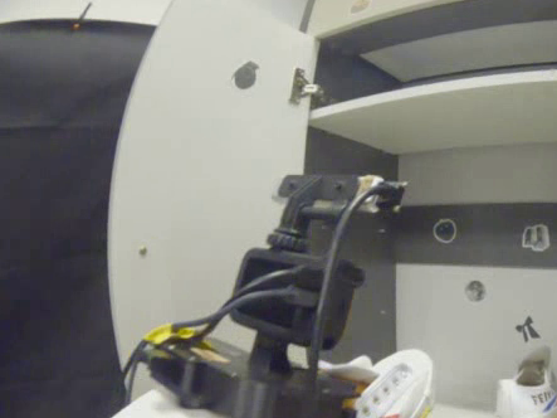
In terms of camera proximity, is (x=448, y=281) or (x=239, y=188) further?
(x=448, y=281)

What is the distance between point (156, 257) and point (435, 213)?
488 mm

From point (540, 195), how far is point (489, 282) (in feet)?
0.616

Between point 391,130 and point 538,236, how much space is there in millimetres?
304

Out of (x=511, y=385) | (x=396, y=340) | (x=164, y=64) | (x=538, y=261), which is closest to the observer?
(x=511, y=385)

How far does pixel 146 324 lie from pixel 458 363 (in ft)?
1.742

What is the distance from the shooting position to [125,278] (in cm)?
38.6

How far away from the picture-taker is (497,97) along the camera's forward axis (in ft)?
1.357

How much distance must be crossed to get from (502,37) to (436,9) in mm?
134

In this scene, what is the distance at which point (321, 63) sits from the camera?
23.68 inches

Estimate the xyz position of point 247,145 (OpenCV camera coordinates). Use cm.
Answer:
(-4.4, -9.0, 50.3)

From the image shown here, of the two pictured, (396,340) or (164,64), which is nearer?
(164,64)

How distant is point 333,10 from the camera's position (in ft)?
1.876

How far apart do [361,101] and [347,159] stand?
0.149 m

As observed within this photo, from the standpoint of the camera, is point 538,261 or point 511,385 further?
point 538,261

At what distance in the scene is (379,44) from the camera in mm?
606

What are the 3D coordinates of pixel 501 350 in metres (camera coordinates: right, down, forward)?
(0.358, 0.263, 0.543)

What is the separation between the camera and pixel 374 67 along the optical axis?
2.287 feet

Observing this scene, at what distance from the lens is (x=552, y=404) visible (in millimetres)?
313

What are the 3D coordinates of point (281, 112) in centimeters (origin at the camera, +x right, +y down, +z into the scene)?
(-0.6, -14.8, 54.3)

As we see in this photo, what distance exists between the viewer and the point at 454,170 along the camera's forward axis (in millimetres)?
661

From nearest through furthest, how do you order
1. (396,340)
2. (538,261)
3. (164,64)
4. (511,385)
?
(511,385) < (164,64) < (538,261) < (396,340)

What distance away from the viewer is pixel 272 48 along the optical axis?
1.755 feet
